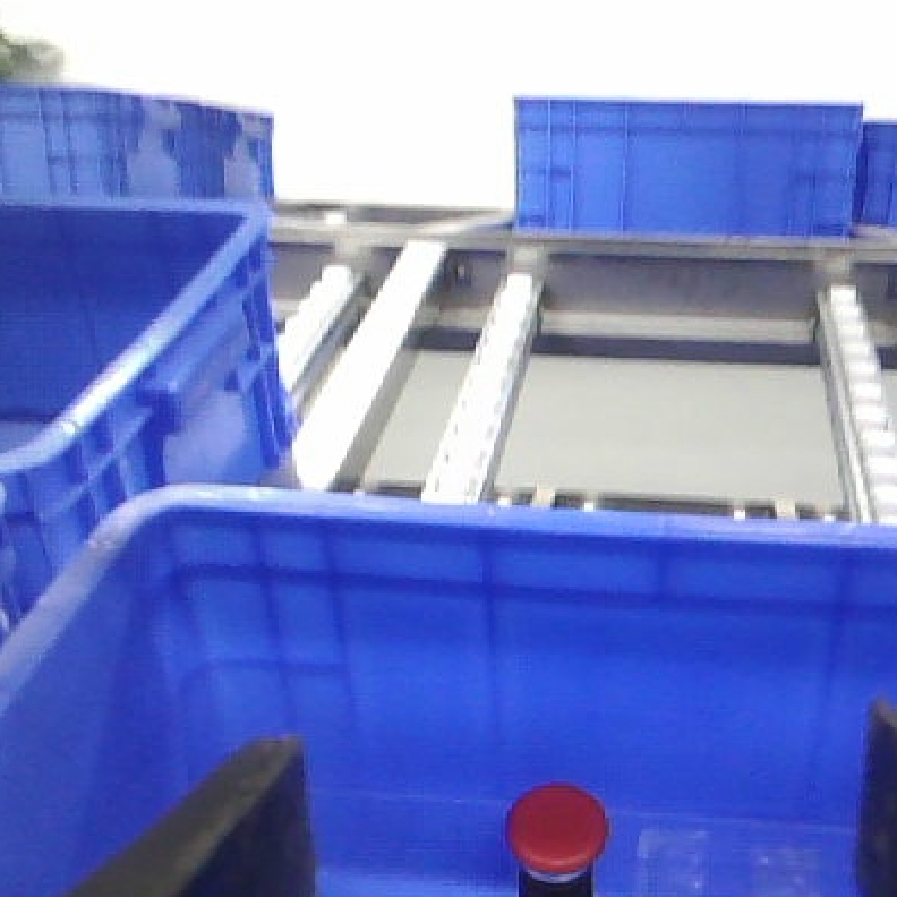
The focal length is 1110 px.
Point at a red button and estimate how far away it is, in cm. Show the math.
Pixel: (556, 821)
Edge pixels: (508, 829), (608, 829)
Apparent size = 608 - 508 = 100 px
Real size ≈ 3.7 cm
Depth = focal length × real size / apparent size = 1110 × 3.7 / 100 = 41.1 cm
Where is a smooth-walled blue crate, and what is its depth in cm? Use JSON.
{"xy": [460, 658], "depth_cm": 46.1}
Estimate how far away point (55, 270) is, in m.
0.739
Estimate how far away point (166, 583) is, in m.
0.443
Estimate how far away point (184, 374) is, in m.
0.568
